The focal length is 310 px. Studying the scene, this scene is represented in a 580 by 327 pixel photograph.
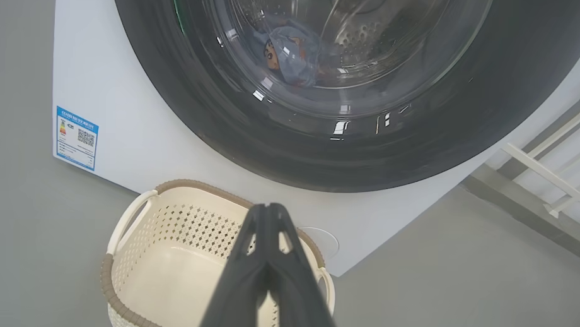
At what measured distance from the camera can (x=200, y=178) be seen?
515 millimetres

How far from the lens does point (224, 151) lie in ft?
1.40

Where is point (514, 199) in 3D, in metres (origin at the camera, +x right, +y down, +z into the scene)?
(1.087, 0.174, 1.492)

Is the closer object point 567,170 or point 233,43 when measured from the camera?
point 233,43

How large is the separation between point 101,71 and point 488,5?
1.552 ft

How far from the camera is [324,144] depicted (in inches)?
16.21

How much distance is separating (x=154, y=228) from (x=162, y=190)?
0.315 feet

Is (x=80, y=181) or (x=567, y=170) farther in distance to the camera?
(x=567, y=170)

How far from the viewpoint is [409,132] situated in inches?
15.41

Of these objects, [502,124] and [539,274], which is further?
[539,274]

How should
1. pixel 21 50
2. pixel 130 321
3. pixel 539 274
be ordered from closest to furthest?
pixel 130 321, pixel 21 50, pixel 539 274

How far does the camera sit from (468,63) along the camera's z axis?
1.132ft

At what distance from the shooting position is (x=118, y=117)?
1.505ft

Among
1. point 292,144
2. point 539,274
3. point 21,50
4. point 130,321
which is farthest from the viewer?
point 539,274

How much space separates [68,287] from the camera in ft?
1.35

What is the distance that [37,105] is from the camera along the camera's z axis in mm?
596

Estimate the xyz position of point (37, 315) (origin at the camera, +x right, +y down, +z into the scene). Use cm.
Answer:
(-33.2, 20.0, 37.1)

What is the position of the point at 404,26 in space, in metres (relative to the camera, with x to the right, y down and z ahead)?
(0.134, -0.159, 0.368)

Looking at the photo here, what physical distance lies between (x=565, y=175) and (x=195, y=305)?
72.07 inches

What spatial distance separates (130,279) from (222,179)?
0.21m

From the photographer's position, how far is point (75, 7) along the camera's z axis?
0.37m

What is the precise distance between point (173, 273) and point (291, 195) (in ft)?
0.81

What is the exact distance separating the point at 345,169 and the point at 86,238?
16.61 inches
